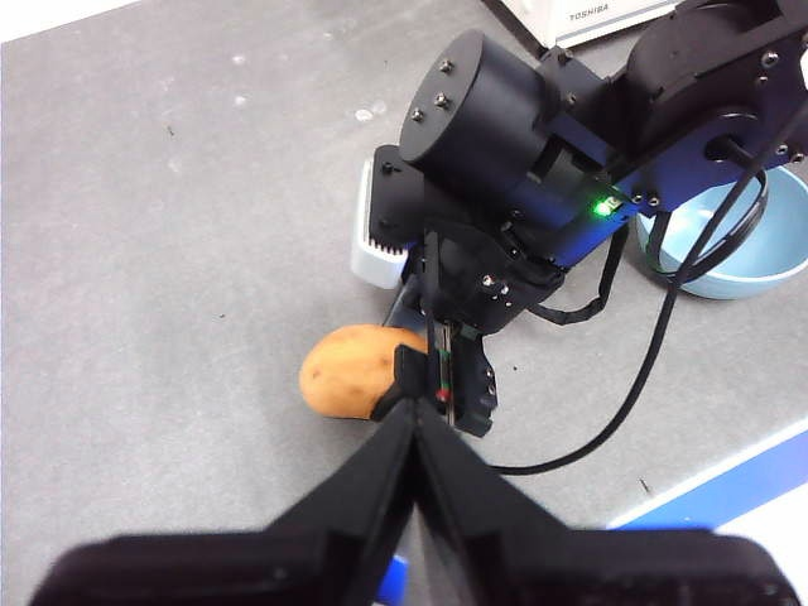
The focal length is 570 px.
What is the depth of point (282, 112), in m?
0.57
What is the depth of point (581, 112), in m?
0.23
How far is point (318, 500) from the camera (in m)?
0.09
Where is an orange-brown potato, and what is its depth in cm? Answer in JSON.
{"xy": [346, 373], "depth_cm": 30.9}
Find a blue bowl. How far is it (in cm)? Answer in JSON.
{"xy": [773, 255], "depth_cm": 41.1}
